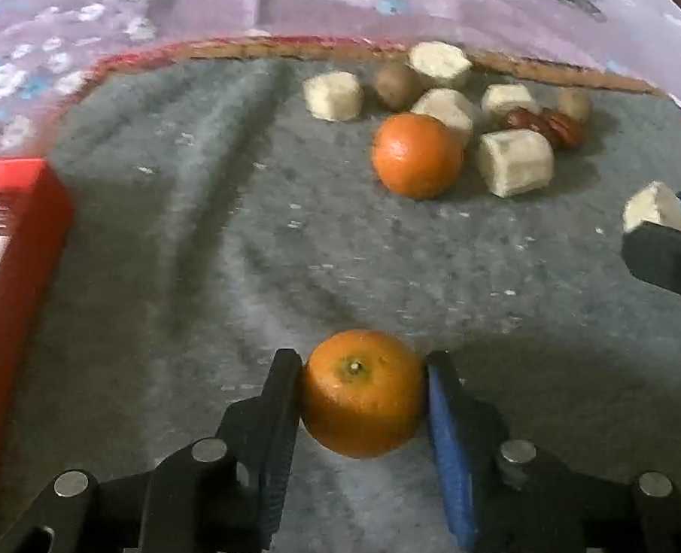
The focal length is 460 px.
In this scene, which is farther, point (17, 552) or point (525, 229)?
point (525, 229)

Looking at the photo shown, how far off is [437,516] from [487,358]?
5.7 cm

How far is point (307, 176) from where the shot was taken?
19.1 cm

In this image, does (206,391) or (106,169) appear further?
(106,169)

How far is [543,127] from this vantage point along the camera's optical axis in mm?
197

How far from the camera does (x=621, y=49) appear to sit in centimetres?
29.0

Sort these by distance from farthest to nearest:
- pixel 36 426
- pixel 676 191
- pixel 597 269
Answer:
pixel 676 191 → pixel 597 269 → pixel 36 426

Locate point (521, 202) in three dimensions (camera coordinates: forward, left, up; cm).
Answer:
(19.1, -8.0, 3.2)

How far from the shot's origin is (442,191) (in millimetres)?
191

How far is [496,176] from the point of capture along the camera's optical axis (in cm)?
18.0

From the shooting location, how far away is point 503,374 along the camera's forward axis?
0.492 ft

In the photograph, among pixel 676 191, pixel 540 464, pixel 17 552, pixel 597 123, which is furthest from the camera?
pixel 597 123

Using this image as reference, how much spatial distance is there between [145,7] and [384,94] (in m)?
0.20

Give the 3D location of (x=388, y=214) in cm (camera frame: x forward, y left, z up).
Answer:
(18.3, -1.9, 2.5)

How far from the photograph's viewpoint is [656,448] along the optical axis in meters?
0.14

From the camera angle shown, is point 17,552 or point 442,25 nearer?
point 17,552

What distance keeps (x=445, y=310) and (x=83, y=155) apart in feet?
0.58

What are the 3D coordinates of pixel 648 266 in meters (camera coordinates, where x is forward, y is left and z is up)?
(0.119, -0.093, 0.002)

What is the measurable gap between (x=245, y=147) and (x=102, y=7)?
0.23 metres

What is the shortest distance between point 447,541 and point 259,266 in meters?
0.11

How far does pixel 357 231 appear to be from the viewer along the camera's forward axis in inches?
7.00

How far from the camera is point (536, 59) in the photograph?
0.25 m

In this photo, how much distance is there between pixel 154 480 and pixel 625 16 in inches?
19.25
